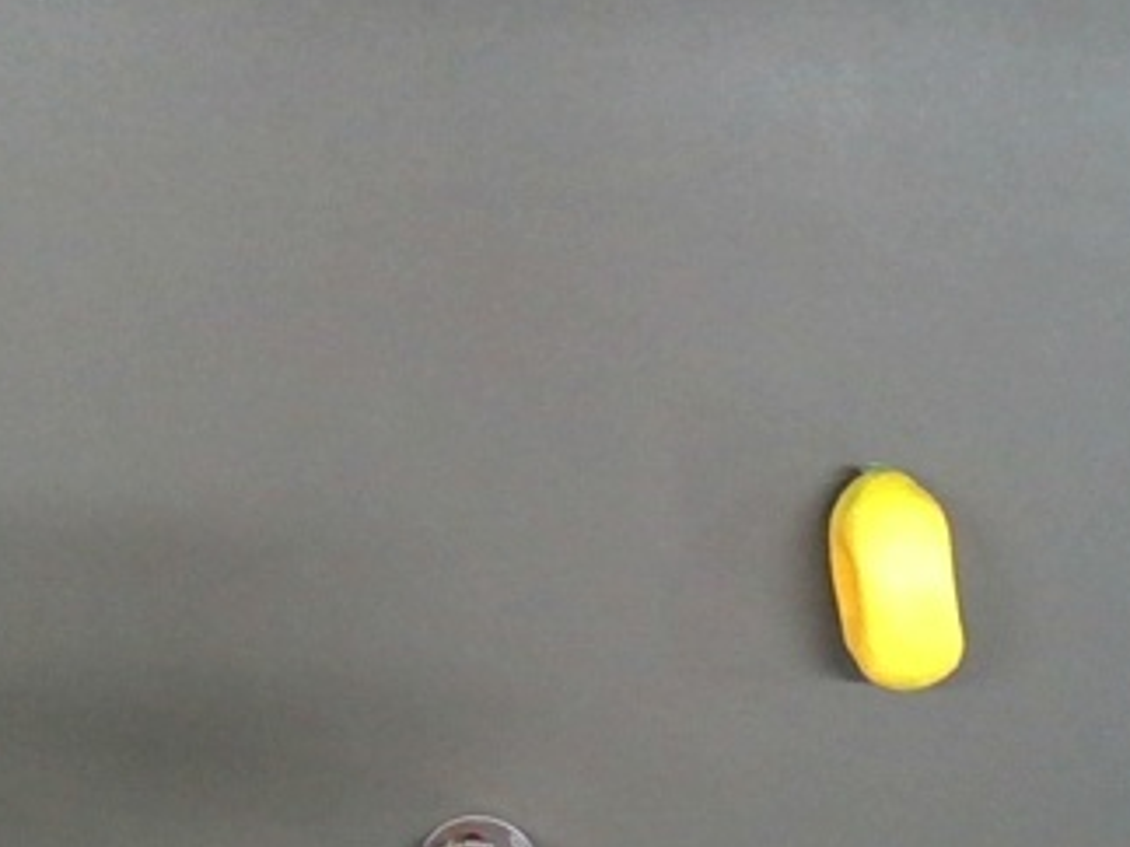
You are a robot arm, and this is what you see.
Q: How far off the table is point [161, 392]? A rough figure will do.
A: Its height is 0 cm.
